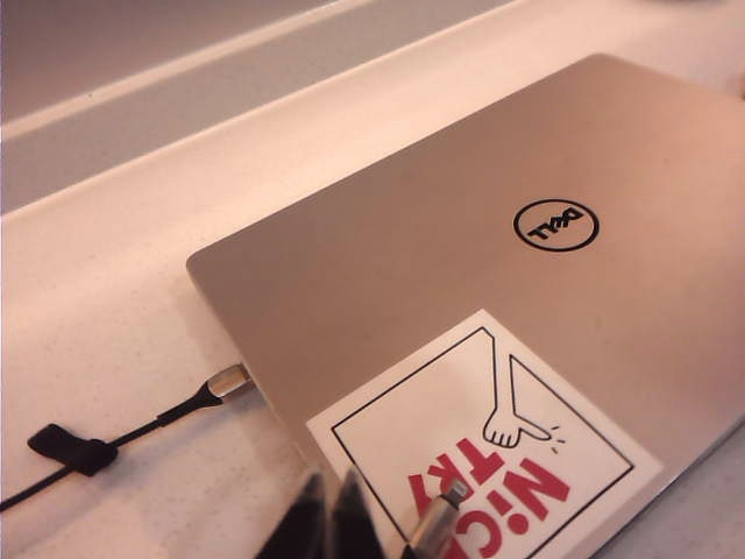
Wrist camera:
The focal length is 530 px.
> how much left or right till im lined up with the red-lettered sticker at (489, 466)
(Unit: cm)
right 4.6
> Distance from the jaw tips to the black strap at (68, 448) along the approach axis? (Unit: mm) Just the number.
102
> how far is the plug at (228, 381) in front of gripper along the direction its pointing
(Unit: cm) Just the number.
11.9
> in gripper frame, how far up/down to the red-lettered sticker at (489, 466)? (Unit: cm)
down 6.7
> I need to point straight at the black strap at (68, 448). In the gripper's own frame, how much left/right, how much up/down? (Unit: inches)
left 5.1 / down 3.9
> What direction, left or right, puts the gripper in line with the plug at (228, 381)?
left
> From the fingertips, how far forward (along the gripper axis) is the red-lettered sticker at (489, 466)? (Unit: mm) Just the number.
66
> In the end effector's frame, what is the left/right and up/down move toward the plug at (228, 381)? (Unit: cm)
left 6.0 / down 7.4
